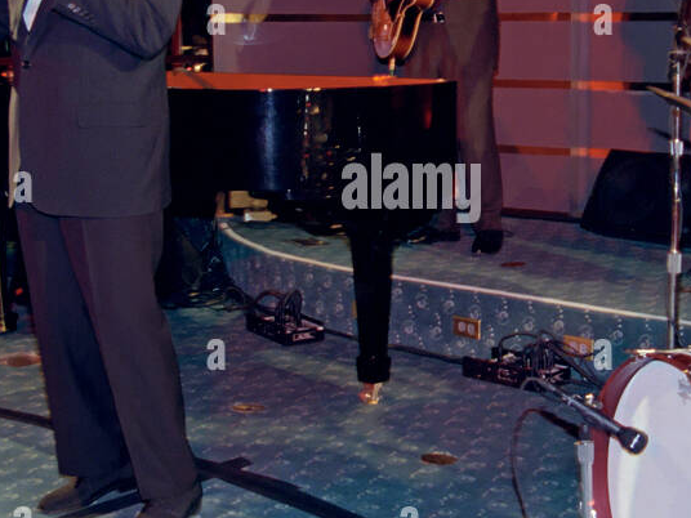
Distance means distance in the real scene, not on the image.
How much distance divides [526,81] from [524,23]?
31 centimetres

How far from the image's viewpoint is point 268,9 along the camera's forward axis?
678 cm

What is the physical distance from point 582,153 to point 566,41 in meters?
0.59

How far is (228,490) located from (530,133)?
134 inches

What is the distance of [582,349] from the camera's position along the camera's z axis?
4364 mm

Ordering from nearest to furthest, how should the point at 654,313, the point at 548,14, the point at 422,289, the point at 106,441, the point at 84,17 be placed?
the point at 84,17
the point at 106,441
the point at 654,313
the point at 422,289
the point at 548,14

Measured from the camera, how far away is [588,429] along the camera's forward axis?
109 inches

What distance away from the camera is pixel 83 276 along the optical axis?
3108 mm

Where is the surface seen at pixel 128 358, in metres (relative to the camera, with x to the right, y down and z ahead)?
(-0.55, 0.25, 3.09)

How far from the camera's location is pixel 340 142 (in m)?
3.72

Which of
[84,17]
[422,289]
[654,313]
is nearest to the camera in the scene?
[84,17]

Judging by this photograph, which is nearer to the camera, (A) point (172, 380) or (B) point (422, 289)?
(A) point (172, 380)

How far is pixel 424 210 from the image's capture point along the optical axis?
392cm

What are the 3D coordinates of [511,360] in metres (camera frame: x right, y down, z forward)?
(0.63, 0.38, 4.52)

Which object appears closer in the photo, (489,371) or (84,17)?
(84,17)

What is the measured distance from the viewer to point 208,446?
3942 mm

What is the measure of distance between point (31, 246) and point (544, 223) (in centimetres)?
354

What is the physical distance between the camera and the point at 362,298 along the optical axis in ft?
13.2

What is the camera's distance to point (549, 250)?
5.43 metres

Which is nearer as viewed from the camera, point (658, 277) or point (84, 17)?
point (84, 17)

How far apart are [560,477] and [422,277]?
146cm

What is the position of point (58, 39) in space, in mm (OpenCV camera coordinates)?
(-691, -531, 2946)

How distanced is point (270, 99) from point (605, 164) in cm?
263
